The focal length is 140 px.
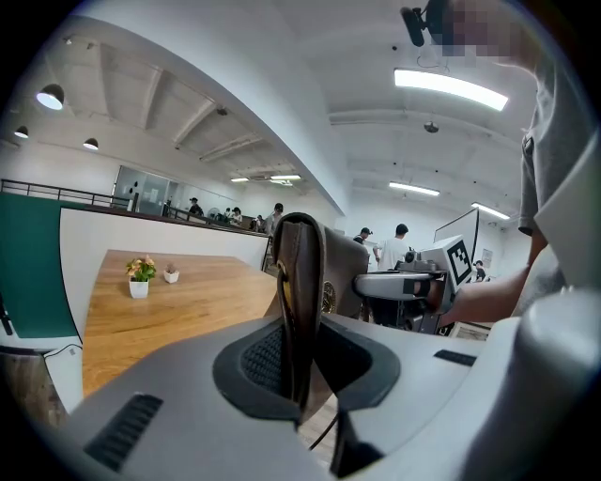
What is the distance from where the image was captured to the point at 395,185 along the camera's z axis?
9.776 ft

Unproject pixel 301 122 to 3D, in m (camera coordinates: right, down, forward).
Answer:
(0.025, -1.804, 1.796)

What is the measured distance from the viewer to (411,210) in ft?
12.635

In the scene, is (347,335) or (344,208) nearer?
(347,335)

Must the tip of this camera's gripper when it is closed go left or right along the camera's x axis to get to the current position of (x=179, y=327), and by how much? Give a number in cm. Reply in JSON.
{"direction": "left", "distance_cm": 36.5}

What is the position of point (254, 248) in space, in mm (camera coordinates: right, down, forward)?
(-532, 88, 1585)

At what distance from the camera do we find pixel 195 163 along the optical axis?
462.2 centimetres

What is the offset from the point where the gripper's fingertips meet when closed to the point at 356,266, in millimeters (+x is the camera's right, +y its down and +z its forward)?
(57, -24, 46)

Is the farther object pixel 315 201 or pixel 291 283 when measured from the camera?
pixel 315 201

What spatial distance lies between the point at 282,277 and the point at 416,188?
4.093 meters

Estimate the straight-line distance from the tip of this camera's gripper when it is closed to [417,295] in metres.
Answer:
0.140

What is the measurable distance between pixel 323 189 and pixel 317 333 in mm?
3029

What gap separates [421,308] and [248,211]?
613.3 centimetres

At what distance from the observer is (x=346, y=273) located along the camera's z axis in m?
0.148

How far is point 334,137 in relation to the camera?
2.699 meters

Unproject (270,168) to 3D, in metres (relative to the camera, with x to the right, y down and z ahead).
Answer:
(-1.076, -2.653, 4.823)

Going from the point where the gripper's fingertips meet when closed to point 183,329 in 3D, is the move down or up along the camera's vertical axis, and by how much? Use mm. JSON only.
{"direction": "down", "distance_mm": 207}

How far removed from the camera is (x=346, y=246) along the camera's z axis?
0.480 ft

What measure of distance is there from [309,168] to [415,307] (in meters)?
2.409

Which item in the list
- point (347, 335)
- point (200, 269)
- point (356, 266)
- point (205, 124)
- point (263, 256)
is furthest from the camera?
point (205, 124)

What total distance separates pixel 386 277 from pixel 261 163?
5727 mm

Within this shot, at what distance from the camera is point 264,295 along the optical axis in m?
0.715

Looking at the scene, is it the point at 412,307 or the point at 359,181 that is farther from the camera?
the point at 359,181

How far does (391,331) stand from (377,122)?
3.233m

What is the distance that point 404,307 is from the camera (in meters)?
0.172

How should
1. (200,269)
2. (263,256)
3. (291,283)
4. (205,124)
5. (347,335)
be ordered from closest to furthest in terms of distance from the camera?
(347,335) < (291,283) < (200,269) < (263,256) < (205,124)

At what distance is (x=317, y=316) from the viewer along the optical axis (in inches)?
3.58
